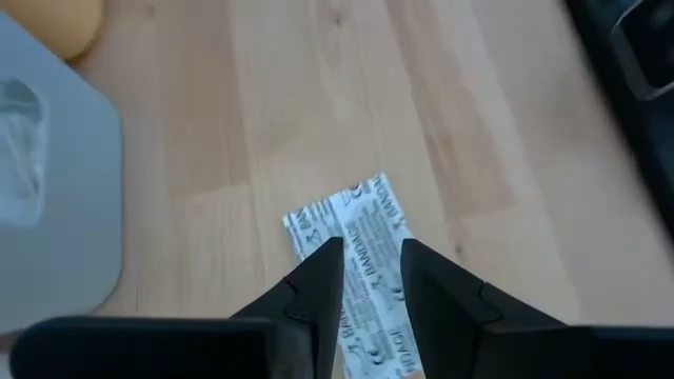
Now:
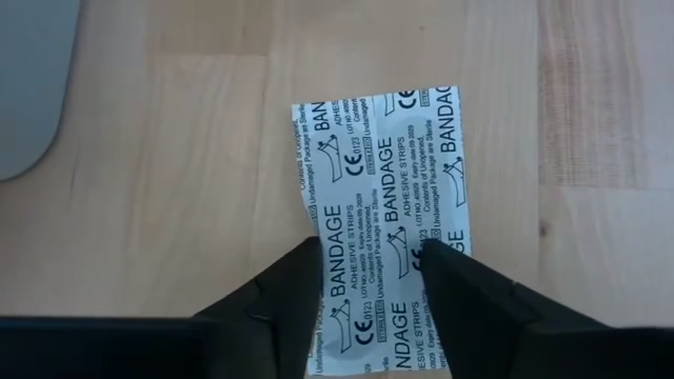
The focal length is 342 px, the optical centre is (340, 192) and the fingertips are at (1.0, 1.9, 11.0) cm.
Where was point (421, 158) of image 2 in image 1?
[377, 226]
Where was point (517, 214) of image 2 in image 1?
[439, 244]
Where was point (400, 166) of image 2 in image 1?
[366, 236]
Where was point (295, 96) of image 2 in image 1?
[276, 208]
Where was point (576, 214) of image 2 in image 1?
[475, 233]
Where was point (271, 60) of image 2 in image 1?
[253, 186]
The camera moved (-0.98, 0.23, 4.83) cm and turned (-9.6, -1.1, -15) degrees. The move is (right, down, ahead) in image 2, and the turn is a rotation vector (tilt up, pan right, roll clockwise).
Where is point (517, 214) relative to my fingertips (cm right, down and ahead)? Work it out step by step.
In image 1: (439, 244)
Lens distortion: small
Without the rotation = (439, 244) rotated by (9.6, 1.1, 15) degrees = (435, 211)
Disparity in x = 435 − 517 = -82 px
Pixels from centre = 435 − 340 = 95 px
Depth = (focal length × move right − pixels from centre × move ahead) ÷ disparity = (342 × (-0.98) − 95 × 4.83) ÷ (-82) = (-335.16 − 458.85) ÷ (-82) = -794.01 ÷ (-82) = 9.7 cm
Right of the camera = (x − centre x) × depth ÷ focal length = (517 − 340) × 9.7 ÷ 342 = 5.0 cm
Down from the camera = (y − centre y) × depth ÷ focal length = (214 − 192) × 9.7 ÷ 342 = 0.6 cm
From the fingertips = (right, down, depth) − fingertips = (5.0, 0.6, 9.7) − (1.0, 1.9, 11.0) = (4.0, -1.3, -1.3) cm
Is that point where the fingertips would close? maybe
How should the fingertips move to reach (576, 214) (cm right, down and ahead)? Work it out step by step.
In image 1: (475, 233)
Lens distortion: small
Without the rotation = (475, 233) rotated by (9.6, 1.1, 15) degrees = (473, 210)
Disparity in x = 473 − 576 = -103 px
Pixels from centre = 473 − 340 = 133 px
Depth = (focal length × move right − pixels from centre × move ahead) ÷ disparity = (342 × (-0.98) − 133 × 4.83) ÷ (-103) = (-335.16 − 642.39) ÷ (-103) = -977.55 ÷ (-103) = 9.5 cm
Right of the camera = (x − centre x) × depth ÷ focal length = (576 − 340) × 9.5 ÷ 342 = 6.6 cm
Down from the camera = (y − centre y) × depth ÷ focal length = (214 − 192) × 9.5 ÷ 342 = 0.6 cm
From the fingertips = (right, down, depth) − fingertips = (6.6, 0.6, 9.5) − (1.0, 1.9, 11.0) = (5.6, -1.3, -1.5) cm
Is that point where the fingertips would close? no
